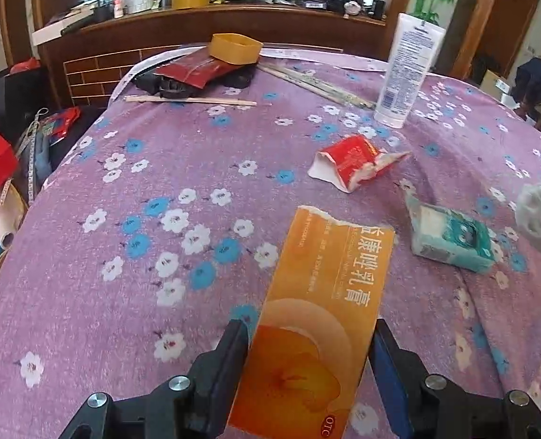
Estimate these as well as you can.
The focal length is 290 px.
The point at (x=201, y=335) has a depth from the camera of 6.7 in.
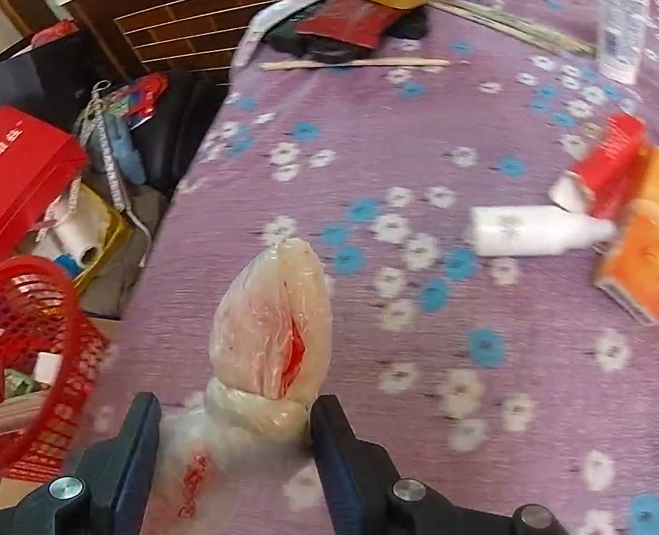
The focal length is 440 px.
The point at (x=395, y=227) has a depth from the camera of 11.7 in.
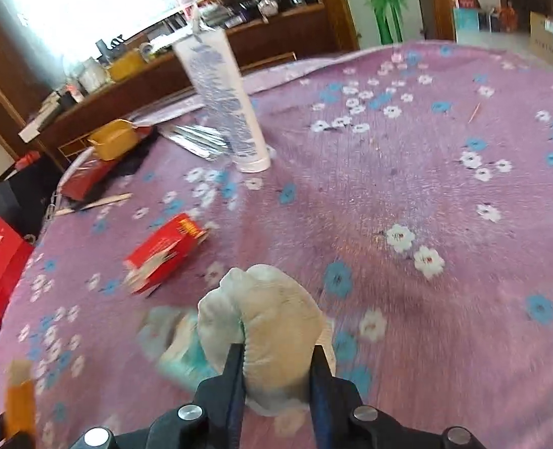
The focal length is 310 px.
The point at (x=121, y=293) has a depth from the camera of 11.1 in.
